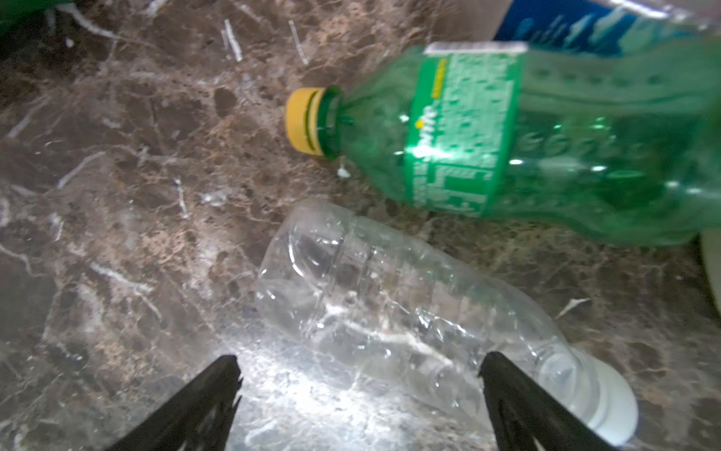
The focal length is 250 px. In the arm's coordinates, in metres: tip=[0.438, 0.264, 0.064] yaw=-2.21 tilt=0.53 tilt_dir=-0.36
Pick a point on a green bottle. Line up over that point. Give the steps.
Green bottle: at (494, 130)
Where the gripper would land: (370, 325)
Offset right in the image ≈ 0.045 m
Offset up in the image ≈ 0.076 m
Image right, in the arm's axes = (cos(yaw), sin(yaw)) = (cos(-2.21), sin(-2.21)) = (-0.597, -0.803)
Image up, in the arm's axes = (-sin(yaw), cos(yaw)) = (0.803, -0.597)
Move = offset right × image right + offset up × image up = 0.045 × (-0.597, -0.803) + 0.076 × (0.803, -0.597) = (0.034, -0.082) m
Goal = tip + move = (0.438, 0.264) + (0.034, -0.082) = (0.472, 0.182) m
Length of the move = √(0.034² + (-0.082)²) = 0.089 m
Lined up before moving (within 0.02 m)? 0.089 ≥ 0.02, so no
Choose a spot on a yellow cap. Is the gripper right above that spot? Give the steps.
Yellow cap: at (304, 100)
Where the gripper would land: (370, 325)
Offset right in the image ≈ -0.027 m
Offset up in the image ≈ 0.105 m
Image right, in the arm's axes = (cos(yaw), sin(yaw)) = (cos(-2.21), sin(-2.21)) = (-0.597, -0.803)
Image up, in the arm's axes = (-sin(yaw), cos(yaw)) = (0.803, -0.597)
Move = offset right × image right + offset up × image up = -0.027 × (-0.597, -0.803) + 0.105 × (0.803, -0.597) = (0.100, -0.041) m
Goal = tip + move = (0.438, 0.264) + (0.100, -0.041) = (0.538, 0.223) m
Length of the move = √(0.100² + (-0.041)²) = 0.108 m
Lined up (within 0.02 m)? 0.108 ≥ 0.02, so no
